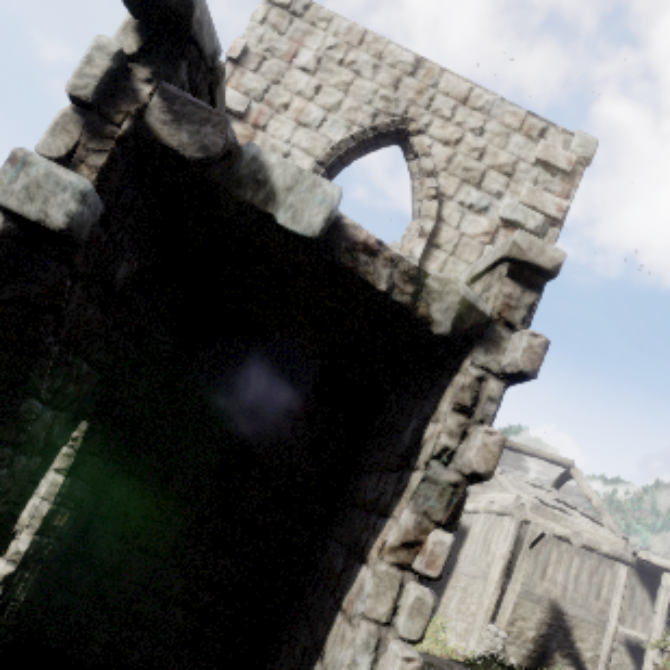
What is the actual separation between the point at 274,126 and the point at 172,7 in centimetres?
664

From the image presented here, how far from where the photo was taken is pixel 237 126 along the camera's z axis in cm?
1082

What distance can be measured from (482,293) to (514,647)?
21138 mm

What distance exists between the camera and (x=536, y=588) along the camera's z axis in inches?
952

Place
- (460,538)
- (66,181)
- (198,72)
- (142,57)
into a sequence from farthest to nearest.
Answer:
(460,538), (198,72), (142,57), (66,181)

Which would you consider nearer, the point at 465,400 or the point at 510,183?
the point at 465,400

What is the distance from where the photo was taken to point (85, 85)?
4.35 m

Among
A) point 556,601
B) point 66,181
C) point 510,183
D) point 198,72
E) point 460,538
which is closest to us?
point 66,181

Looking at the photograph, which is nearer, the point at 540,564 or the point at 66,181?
the point at 66,181

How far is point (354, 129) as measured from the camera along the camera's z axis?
11.0 meters

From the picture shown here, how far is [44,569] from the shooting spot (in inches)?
301

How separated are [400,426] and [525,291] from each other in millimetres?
2119

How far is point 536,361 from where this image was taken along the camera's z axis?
5.30 meters

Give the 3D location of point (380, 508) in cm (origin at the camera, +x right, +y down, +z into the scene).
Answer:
(42, 153, 615)

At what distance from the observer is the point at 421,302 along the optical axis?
553cm

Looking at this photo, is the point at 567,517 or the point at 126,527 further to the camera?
the point at 567,517

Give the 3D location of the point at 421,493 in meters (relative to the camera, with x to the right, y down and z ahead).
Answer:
(0.69, 1.22, 5.36)

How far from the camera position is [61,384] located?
5.57 m

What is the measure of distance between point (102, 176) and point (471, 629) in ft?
73.8

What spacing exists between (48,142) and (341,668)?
4.04 m

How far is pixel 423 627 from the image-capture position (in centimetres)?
515

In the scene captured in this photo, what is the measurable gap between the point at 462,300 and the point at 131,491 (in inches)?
241

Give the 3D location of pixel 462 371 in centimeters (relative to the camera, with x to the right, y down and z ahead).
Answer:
(104, 29, 551)
